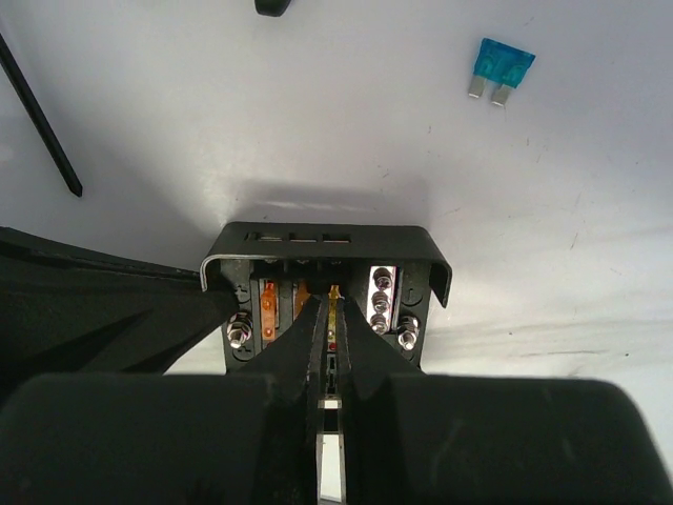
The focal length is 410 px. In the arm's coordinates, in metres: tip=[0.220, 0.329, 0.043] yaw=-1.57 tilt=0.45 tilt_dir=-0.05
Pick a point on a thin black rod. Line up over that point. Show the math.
Thin black rod: pixel (64, 168)
Where the gripper would land: (325, 266)
Gap right in the image ~ -0.093 m
Gap up in the image ~ 0.046 m
Image right, in the arm's axes = (cos(yaw), sin(yaw)) = (cos(-1.57), sin(-1.57)) = (0.001, -1.000)
Image up, in the arm's axes = (-sin(yaw), cos(yaw)) = (1.000, 0.001)
Move = gap right * image right + gap up * image up = -0.093 * (0.001, -1.000) + 0.046 * (1.000, 0.001) = (0.046, 0.093) m
Target = tip + move = (0.220, 0.329) + (0.046, 0.093) = (0.266, 0.422) m
Distance to move = sqrt(0.046**2 + 0.093**2) = 0.104 m
Lined up before moving (within 0.02 m)? 0.104 >= 0.02, so no
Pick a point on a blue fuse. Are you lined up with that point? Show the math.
Blue fuse: pixel (501, 63)
Where the gripper would land: (325, 266)
Gap right in the image ~ 0.063 m
Gap up in the image ~ 0.079 m
Image right, in the arm's axes = (cos(yaw), sin(yaw)) = (cos(-1.57), sin(-1.57)) = (0.001, -1.000)
Image up, in the arm's axes = (-sin(yaw), cos(yaw)) = (1.000, 0.001)
Move = gap right * image right + gap up * image up = 0.063 * (0.001, -1.000) + 0.079 * (1.000, 0.001) = (0.079, -0.063) m
Target = tip + move = (0.220, 0.329) + (0.079, -0.063) = (0.299, 0.266) m
Distance to move = sqrt(0.079**2 + (-0.063)**2) = 0.101 m
Lined up (within 0.02 m)? 0.101 >= 0.02, so no
